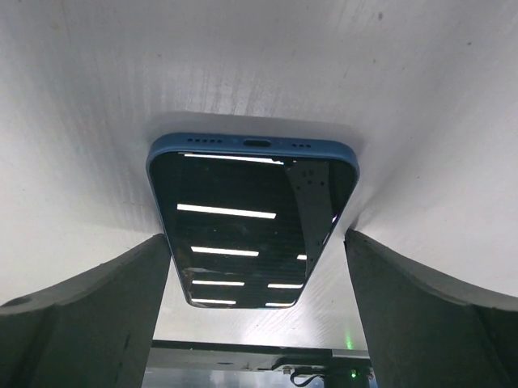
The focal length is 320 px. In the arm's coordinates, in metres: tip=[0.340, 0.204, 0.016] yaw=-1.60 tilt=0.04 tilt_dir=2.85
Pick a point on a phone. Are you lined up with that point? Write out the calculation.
Phone: at (251, 205)
Going straight down, the gripper lands at: (257, 235)
Error right in the image: about -0.002 m
Error up in the image: about 0.034 m
Image right, in the arm's axes = (cos(yaw), sin(yaw)) = (cos(-1.60), sin(-1.60)) = (-0.029, -1.000)
Image up, in the arm's axes = (-sin(yaw), cos(yaw)) = (1.000, -0.029)
Move = error right * image right + error up * image up = -0.002 * (-0.029, -1.000) + 0.034 * (1.000, -0.029) = (0.034, 0.001) m
Target = tip + move = (0.340, 0.204) + (0.034, 0.001) = (0.374, 0.205) m
Length of the move = sqrt(0.034^2 + 0.001^2) = 0.034 m
Lined up (within 0.02 m)? 0.034 >= 0.02, so no
